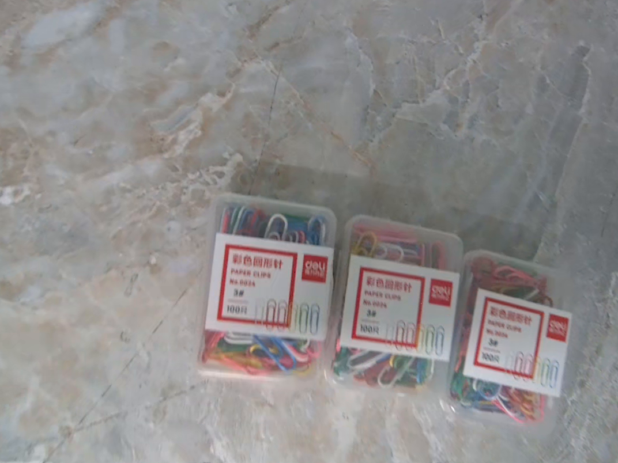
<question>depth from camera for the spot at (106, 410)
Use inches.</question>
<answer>The depth is 6.3 inches.</answer>
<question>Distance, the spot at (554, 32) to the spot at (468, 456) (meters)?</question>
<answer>The distance is about 0.212 meters.</answer>
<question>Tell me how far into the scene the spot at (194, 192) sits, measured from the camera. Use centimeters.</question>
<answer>Looks like 17.8 centimeters.</answer>
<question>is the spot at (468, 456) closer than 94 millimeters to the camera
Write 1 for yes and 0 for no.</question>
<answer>0</answer>
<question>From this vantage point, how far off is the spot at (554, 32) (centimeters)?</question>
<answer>It's about 22.1 centimeters away.</answer>
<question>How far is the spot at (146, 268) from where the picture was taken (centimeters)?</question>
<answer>Close to 17.0 centimeters.</answer>
